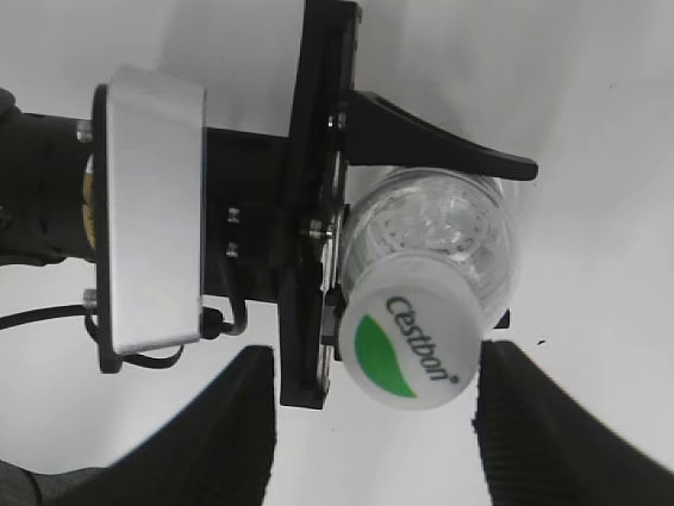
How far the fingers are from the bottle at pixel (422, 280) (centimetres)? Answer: roughly 2.4 cm
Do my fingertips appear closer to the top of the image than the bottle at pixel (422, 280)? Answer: no
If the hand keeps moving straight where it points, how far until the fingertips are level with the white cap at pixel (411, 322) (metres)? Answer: roughly 0.006 m
